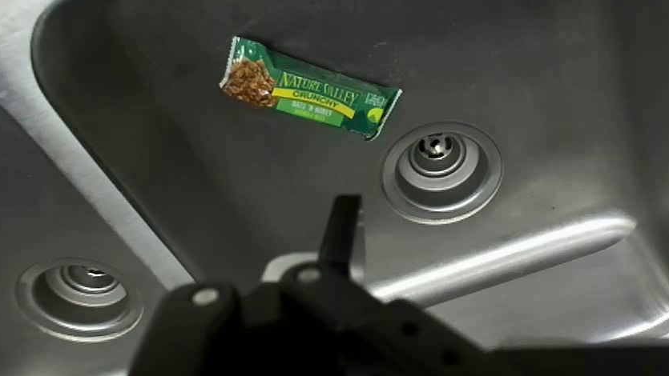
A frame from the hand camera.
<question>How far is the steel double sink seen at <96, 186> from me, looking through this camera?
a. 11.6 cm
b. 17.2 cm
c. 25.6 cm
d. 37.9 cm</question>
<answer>d.</answer>
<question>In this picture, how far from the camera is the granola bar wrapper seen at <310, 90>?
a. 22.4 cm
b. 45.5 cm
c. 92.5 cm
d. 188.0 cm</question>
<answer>b.</answer>
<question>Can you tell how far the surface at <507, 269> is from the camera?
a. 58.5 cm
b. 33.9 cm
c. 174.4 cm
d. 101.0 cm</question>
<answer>a.</answer>
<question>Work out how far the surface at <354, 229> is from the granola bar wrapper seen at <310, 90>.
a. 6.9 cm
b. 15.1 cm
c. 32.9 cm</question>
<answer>c.</answer>
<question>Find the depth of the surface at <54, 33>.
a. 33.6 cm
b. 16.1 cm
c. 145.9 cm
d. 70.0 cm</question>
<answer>a.</answer>
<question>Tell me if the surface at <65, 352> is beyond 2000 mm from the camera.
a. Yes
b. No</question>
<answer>b.</answer>
